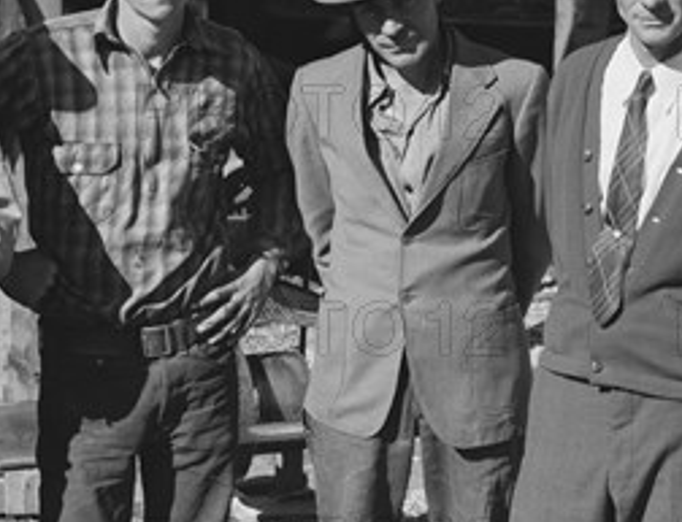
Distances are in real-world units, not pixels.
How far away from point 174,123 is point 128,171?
0.50ft

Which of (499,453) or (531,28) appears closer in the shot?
(499,453)

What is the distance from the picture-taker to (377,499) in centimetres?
503

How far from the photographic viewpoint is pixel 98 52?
504 centimetres

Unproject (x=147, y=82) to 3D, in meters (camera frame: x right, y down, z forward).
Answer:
(-0.43, -0.40, 5.03)

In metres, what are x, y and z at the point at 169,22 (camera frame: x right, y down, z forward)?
(-0.38, -0.53, 4.99)

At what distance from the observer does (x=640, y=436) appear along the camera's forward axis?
443cm

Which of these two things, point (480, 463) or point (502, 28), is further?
point (502, 28)

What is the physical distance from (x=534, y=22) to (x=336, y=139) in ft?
35.1

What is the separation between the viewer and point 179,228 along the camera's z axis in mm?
5027

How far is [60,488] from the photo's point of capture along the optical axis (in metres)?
5.06

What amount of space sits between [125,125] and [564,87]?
1.00 metres

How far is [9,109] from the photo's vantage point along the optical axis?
5046 millimetres

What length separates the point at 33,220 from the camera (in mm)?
5052

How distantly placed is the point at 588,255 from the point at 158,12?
113 centimetres

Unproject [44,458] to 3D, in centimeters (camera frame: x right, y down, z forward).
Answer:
(-67, 45, 511)

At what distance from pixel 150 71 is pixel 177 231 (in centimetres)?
36

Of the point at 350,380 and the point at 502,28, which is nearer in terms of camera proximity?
the point at 350,380

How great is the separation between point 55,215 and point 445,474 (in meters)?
1.05

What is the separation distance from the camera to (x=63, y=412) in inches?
199

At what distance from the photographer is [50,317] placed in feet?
16.6
